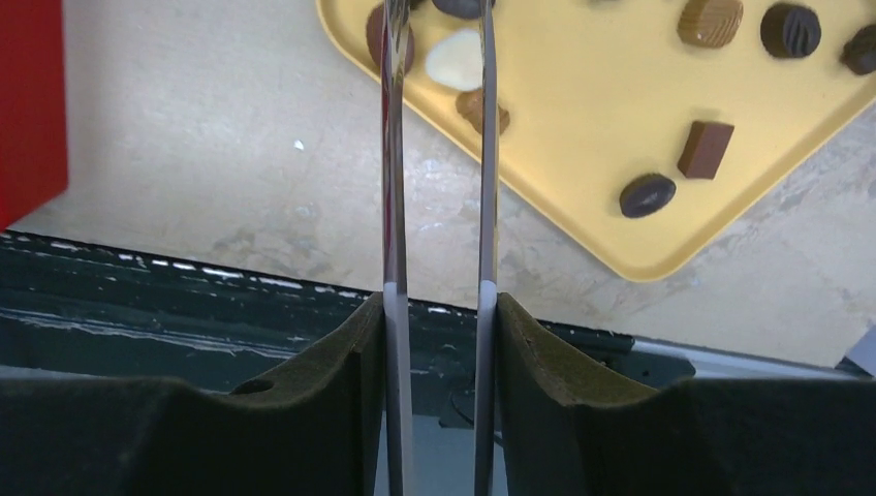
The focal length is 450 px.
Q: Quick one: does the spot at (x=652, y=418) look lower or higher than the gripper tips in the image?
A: The spot at (x=652, y=418) is lower in the image.
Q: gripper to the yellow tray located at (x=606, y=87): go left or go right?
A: Right, that's it.
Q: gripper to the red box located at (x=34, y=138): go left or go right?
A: Left, that's it.
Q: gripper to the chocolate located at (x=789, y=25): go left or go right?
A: Right, that's it.
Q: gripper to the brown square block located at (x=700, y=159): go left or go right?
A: Right, that's it.
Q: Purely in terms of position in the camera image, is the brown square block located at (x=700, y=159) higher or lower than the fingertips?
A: The brown square block located at (x=700, y=159) is higher in the camera image.
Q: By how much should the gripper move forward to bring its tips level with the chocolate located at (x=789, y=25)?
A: Approx. 178mm.
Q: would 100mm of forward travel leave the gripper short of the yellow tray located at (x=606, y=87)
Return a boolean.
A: True
